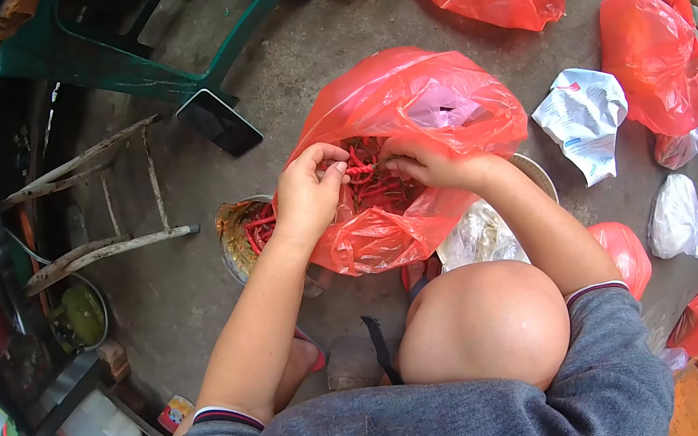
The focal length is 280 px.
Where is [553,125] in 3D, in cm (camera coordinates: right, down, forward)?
(34.9, -17.1, 37.1)

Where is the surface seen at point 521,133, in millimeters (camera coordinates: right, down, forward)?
(184, -97, 251)

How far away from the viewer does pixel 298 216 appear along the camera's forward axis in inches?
10.25

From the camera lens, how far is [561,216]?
22.6cm

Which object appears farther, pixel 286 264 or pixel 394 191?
pixel 394 191

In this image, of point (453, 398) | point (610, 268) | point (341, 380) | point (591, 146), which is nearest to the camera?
point (453, 398)

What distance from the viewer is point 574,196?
16.93 inches

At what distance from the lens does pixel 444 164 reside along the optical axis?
26.9 cm

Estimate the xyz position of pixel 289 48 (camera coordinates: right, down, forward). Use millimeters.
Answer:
(-111, -315, 441)

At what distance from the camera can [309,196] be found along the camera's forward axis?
0.27 meters

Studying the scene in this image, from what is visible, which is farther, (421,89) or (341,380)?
(341,380)

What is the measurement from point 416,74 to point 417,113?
0.05 meters

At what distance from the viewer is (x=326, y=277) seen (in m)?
0.39

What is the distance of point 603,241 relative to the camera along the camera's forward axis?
0.36m

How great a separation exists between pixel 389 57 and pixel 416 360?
1.199 feet

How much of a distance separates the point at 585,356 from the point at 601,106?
43.0 cm

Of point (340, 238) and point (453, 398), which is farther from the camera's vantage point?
point (340, 238)

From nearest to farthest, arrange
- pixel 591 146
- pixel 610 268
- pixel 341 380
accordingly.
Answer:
pixel 610 268 → pixel 591 146 → pixel 341 380

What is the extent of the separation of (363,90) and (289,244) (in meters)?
0.19

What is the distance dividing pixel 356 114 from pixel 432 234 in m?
0.16

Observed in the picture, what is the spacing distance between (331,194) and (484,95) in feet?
0.65

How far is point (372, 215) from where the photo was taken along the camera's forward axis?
12.28 inches

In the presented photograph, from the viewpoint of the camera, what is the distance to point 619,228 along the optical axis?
36.3 centimetres
